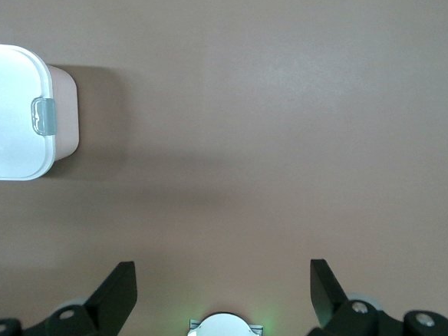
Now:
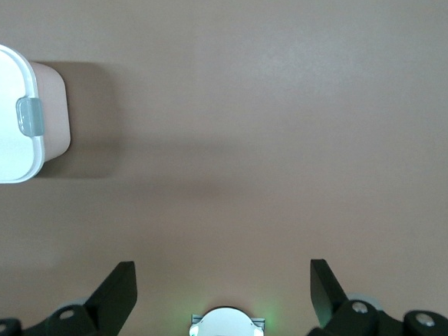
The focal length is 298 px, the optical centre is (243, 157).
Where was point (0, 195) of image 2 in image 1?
[6, 193]
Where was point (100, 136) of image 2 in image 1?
[107, 139]
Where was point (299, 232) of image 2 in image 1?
[299, 239]
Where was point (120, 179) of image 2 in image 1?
[125, 181]
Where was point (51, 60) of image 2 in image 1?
[64, 64]
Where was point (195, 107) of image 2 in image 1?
[201, 113]
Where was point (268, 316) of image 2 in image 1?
[266, 323]
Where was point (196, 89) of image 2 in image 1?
[203, 96]
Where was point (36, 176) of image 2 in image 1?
[44, 175]
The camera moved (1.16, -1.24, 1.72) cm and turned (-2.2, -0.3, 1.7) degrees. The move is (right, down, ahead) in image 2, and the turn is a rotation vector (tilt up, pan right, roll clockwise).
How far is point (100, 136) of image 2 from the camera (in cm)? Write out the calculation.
Same point in image 1: (107, 139)
Lens distortion: small
Without the rotation = (107, 139) rotated by (2.2, 0.3, -1.7) degrees = (108, 132)
Parallax in x = 108 - 100 = 8 px, too small to triangulate
Estimated depth: about 66.0 cm
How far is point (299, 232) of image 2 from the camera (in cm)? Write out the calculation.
Same point in image 1: (299, 239)
Lens distortion: small
Without the rotation = (299, 239) rotated by (2.2, 0.3, -1.7) degrees = (302, 225)
Parallax in y = 225 - 232 = -7 px, too small to triangulate
Estimated depth: about 70.1 cm
